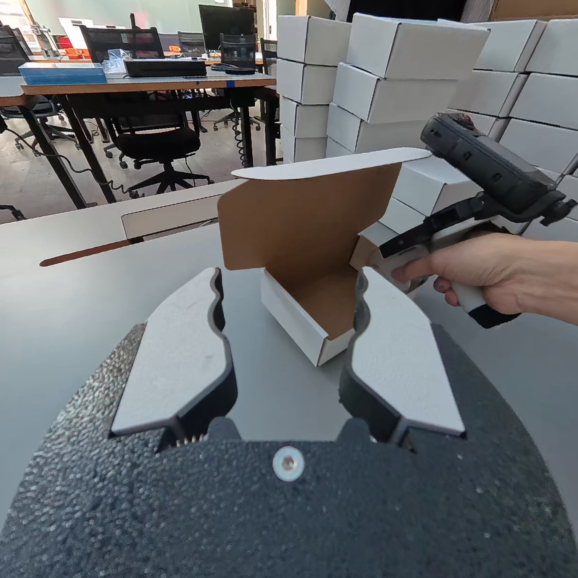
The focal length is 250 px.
Question: Distance between the point at 348,97 and the point at 185,208 please
A: 0.155 m B: 0.525 m C: 0.350 m D: 0.233 m
Answer: C: 0.350 m

Question: How far is the point at 210,104 from where the picture was taken?
A: 1.484 m B: 0.190 m C: 0.377 m D: 0.748 m
Answer: A: 1.484 m

Question: I need to know which of the point at 185,208 and the point at 70,319 is farther from the camera.
A: the point at 70,319 B: the point at 185,208
Answer: B: the point at 185,208

Question: How distant is the point at 331,243 from the point at 210,104?
A: 0.498 m B: 1.647 m C: 0.742 m D: 1.105 m
Answer: B: 1.647 m

Question: For my depth test, please say which of the point at 319,283 and the point at 348,97 is the farther object.
A: the point at 319,283 B: the point at 348,97
Answer: B: the point at 348,97

Question: Please tell me the depth of the point at 71,114 as seen from the camera.
A: 1.370 m B: 2.328 m
Answer: A: 1.370 m

Question: what depth is the point at 331,243 at
A: 0.696 m B: 0.456 m C: 1.061 m D: 0.299 m
Answer: D: 0.299 m

